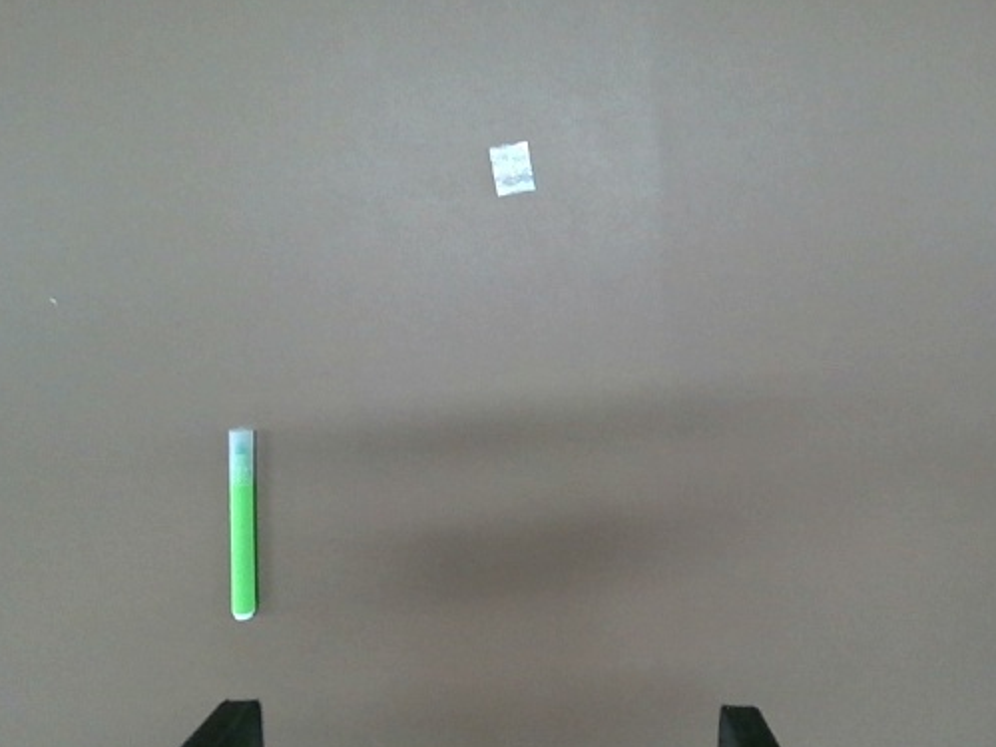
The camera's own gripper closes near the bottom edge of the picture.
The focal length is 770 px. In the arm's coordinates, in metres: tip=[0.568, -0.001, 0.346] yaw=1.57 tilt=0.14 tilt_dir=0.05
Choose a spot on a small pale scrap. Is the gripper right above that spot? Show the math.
Small pale scrap: pixel (510, 158)
Where the gripper would land: (522, 405)
Gap right in the picture ≈ -0.003 m
Gap up in the picture ≈ 0.155 m
Picture right, in the arm's axes = (cos(yaw), sin(yaw)) = (cos(1.57), sin(1.57)) = (0.001, 1.000)
Picture up, in the arm's axes = (-sin(yaw), cos(yaw)) = (-1.000, 0.001)
Move = gap right · picture right + gap up · picture up = -0.003 · (0.001, 1.000) + 0.155 · (-1.000, 0.001) = (-0.155, -0.003) m
Goal = tip + move = (0.568, -0.001) + (-0.155, -0.003) = (0.413, -0.004) m
Length of the move = √((-0.155)² + (-0.003)²) = 0.155 m
Lined up (within 0.02 m)? 0.155 ≥ 0.02, so no
